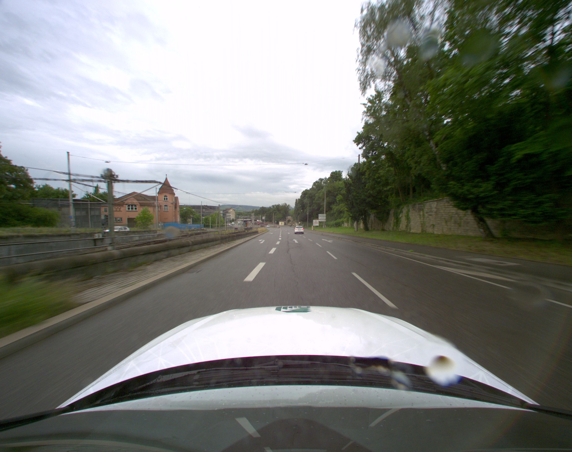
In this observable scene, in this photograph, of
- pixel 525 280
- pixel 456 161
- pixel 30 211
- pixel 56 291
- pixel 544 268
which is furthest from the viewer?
pixel 30 211

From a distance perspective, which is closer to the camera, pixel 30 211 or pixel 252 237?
pixel 252 237

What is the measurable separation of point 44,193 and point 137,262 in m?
70.4

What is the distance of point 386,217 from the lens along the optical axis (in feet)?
93.1

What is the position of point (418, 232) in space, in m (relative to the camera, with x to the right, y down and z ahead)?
(12.60, 0.72, 20.97)

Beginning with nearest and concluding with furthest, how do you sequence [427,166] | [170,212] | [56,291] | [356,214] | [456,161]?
[56,291], [456,161], [427,166], [356,214], [170,212]

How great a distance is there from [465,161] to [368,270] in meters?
8.87

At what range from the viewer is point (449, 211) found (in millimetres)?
17684

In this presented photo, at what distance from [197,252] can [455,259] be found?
1128 cm

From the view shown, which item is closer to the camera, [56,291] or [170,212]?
[56,291]

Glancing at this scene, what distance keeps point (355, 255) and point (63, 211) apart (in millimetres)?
61475

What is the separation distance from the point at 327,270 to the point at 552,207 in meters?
10.6

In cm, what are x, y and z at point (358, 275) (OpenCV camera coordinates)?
(205, 151, 643)

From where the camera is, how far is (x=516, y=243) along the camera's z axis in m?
10.6

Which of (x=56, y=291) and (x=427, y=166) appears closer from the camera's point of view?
(x=56, y=291)

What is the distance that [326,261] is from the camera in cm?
887

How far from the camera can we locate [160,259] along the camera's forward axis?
337 inches

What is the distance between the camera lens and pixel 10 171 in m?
35.7

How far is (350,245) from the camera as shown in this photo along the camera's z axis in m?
15.4

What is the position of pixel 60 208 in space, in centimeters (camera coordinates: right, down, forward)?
(-4795, -344, 4472)

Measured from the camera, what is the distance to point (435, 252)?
992 centimetres

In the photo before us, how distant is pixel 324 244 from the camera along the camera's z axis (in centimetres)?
1641

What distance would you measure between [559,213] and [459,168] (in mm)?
5080
